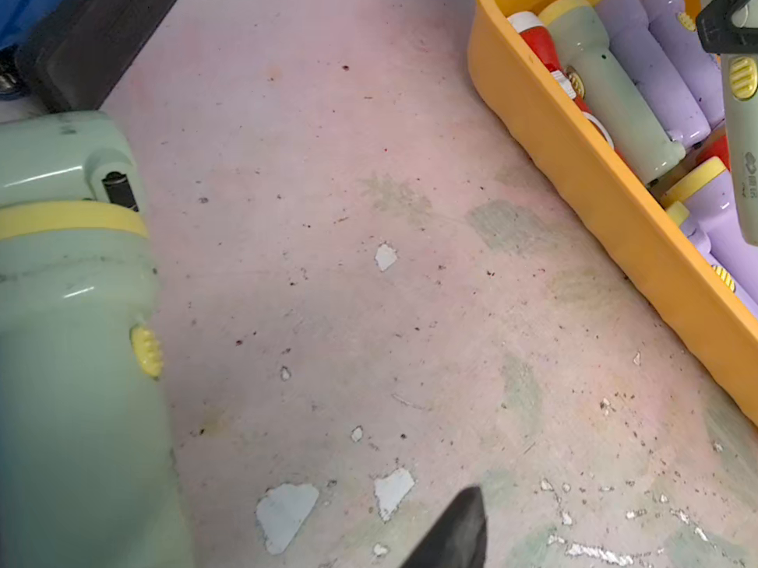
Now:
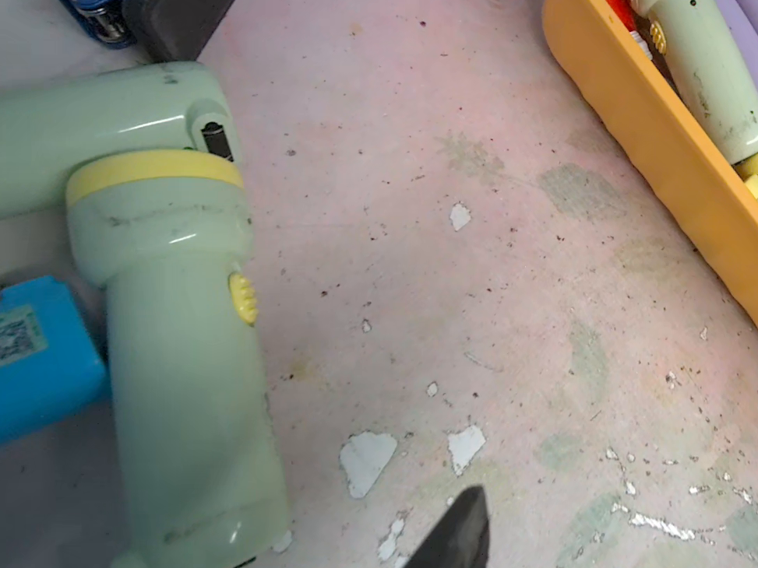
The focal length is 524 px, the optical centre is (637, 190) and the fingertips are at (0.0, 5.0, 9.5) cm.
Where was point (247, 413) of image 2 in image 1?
[151, 473]
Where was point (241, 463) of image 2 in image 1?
[144, 525]
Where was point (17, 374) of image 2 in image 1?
out of view
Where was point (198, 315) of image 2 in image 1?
[95, 372]
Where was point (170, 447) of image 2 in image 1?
[63, 514]
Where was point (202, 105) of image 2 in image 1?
[103, 154]
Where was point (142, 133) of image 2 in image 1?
[34, 185]
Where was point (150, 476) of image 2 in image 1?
[39, 546]
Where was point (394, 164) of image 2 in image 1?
[315, 207]
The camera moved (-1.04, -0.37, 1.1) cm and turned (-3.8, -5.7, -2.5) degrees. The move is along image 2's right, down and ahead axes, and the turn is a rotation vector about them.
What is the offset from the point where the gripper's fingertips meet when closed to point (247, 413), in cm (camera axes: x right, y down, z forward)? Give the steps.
Same point in image 1: (151, 473)
Lens distortion: small, but non-square pixels can throw off triangulation
Depth by eye ~ 16.1 cm
Right of the camera ~ -12.0 cm
Down from the camera ~ 6.4 cm
From the fingertips = (right, down, depth) - fingertips = (-12.0, 6.4, 16.1) - (0.0, 5.0, 9.5) = (-12.0, 1.4, 6.6) cm
Between the fingers? no
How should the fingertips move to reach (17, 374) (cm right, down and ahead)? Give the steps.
Same point in image 1: out of view, so can't triangulate
Depth by eye ~ 14.3 cm
Right of the camera ~ -17.0 cm
Down from the camera ~ 4.7 cm
From the fingertips = (right, down, depth) - fingertips = (-17.0, 4.7, 14.3) - (0.0, 5.0, 9.5) = (-17.0, -0.3, 4.8) cm
Between the fingers? no
